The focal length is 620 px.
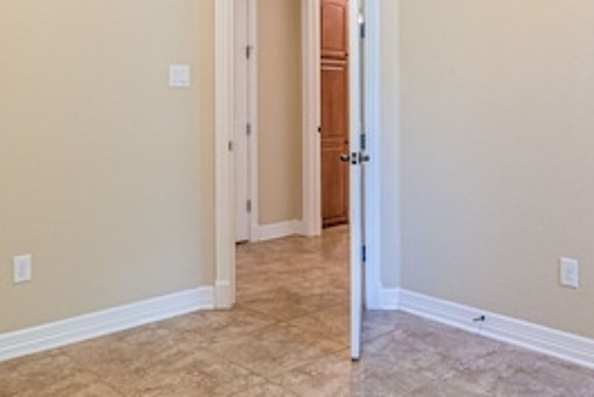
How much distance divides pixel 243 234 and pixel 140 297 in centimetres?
184

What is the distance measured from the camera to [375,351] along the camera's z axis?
307 cm

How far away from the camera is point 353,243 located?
2.92m

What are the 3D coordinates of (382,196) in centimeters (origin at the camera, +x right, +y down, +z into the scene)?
(50, -3, 360)

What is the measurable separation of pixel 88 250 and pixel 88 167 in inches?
16.6

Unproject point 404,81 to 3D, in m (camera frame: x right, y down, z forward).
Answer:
(0.62, -0.68, 3.43)

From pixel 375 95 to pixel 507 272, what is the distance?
1.19 m

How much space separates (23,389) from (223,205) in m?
1.32

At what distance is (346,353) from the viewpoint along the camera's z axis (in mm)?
3051

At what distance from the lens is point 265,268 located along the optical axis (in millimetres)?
4520

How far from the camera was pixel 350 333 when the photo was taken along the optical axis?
10.1ft

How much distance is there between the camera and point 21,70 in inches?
116

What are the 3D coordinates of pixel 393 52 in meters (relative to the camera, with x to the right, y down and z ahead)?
(0.56, -0.85, 3.44)

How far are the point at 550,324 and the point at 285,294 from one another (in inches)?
62.1

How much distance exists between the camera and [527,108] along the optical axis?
289cm

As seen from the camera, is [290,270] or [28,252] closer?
[28,252]

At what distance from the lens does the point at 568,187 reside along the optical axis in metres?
2.80

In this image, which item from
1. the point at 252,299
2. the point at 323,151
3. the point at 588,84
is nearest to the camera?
the point at 588,84

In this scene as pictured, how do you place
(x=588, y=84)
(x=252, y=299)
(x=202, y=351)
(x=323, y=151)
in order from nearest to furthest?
(x=588, y=84) → (x=202, y=351) → (x=252, y=299) → (x=323, y=151)

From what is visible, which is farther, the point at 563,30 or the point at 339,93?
the point at 339,93

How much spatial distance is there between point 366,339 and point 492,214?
89cm

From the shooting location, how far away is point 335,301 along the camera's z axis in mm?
3759
